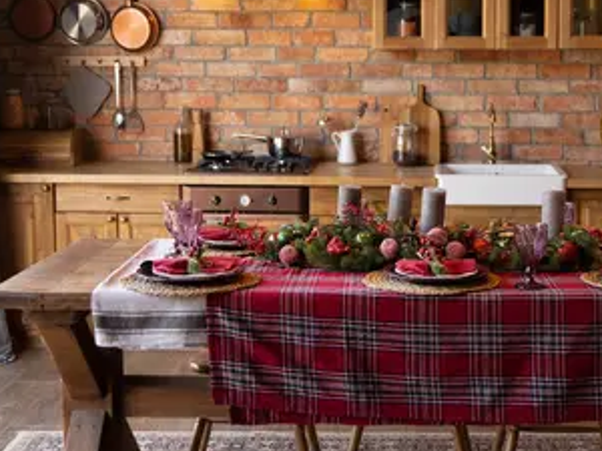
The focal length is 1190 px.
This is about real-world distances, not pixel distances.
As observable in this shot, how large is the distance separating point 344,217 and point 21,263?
8.34 ft

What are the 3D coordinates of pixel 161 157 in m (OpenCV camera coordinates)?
(-0.70, -0.35, 6.09)

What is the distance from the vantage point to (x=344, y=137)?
19.1 ft

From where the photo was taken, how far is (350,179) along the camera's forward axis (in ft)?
17.4

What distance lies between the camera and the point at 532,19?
5.44 m

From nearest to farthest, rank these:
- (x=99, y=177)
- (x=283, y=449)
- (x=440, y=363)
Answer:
(x=440, y=363) → (x=283, y=449) → (x=99, y=177)

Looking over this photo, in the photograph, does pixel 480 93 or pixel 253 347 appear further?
pixel 480 93

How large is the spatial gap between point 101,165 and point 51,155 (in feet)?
0.93

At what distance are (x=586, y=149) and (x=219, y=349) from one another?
320 cm

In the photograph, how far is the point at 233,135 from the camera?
6002 mm

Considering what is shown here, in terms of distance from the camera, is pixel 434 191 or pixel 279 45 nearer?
pixel 434 191

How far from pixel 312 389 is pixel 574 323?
0.72m

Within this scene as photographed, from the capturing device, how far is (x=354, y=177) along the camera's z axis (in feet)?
17.5

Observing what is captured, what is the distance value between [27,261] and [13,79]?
1031 millimetres

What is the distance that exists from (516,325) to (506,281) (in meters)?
0.18

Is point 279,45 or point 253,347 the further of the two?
point 279,45

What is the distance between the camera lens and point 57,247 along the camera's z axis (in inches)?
220

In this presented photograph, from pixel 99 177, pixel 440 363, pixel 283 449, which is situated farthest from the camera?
pixel 99 177

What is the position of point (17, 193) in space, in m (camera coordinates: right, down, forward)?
(-1.30, -0.15, 5.59)

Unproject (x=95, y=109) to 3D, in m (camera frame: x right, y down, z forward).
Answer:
(-1.03, -0.58, 6.08)

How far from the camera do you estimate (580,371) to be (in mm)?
3101

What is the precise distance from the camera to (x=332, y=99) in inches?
234

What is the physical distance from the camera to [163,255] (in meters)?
3.64
